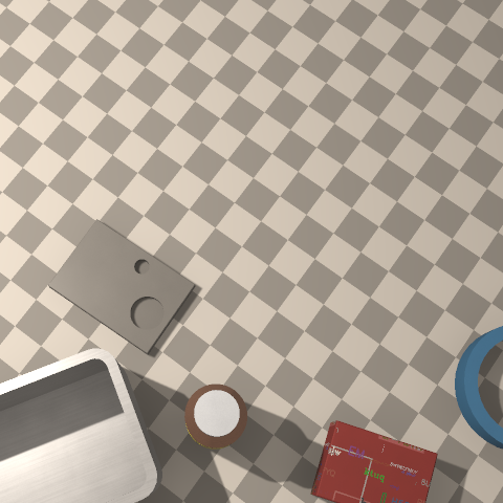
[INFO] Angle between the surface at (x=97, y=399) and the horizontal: 0°
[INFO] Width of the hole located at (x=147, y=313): 26 mm
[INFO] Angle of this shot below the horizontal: 75°
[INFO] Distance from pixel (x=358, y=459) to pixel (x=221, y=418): 120 mm
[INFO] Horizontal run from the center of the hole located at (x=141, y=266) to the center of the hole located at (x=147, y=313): 38 mm
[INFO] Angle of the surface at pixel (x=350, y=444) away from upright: 90°
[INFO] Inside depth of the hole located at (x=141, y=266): 6 mm
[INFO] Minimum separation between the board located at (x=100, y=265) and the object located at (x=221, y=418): 50 mm
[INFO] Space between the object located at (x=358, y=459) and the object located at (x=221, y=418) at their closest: 63 mm
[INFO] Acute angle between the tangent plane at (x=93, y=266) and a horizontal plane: 0°
